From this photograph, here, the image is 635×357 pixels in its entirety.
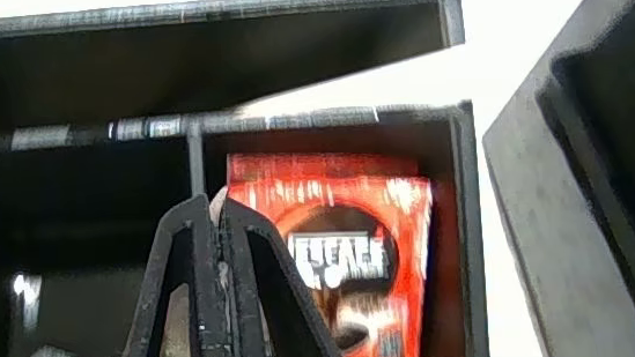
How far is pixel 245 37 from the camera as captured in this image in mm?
242

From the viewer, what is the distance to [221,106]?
0.895 ft

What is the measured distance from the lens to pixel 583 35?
0.832ft

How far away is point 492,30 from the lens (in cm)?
35.0

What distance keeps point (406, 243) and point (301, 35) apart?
7.4cm

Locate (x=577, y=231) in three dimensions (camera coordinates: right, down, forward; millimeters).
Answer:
(83, 18, 269)

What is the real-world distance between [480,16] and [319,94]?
0.13 m

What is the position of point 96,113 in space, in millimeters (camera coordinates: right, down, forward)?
(-79, -24, 264)

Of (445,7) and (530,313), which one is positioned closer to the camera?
(445,7)

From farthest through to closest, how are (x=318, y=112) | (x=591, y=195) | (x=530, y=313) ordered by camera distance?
(x=530, y=313) → (x=591, y=195) → (x=318, y=112)

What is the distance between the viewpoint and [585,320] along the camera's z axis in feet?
0.88

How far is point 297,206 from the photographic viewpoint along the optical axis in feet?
0.81

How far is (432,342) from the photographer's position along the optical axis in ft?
0.83

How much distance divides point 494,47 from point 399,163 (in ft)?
0.37

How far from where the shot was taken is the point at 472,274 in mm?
230

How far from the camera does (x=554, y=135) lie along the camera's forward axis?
0.900 ft

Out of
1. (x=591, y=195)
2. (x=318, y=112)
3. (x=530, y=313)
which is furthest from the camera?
(x=530, y=313)

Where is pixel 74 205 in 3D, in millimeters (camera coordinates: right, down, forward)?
(-86, 9, 258)

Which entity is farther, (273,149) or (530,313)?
(530,313)

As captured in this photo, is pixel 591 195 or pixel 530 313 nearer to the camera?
pixel 591 195

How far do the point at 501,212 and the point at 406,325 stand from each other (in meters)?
0.07

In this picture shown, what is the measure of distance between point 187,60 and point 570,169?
0.13 meters
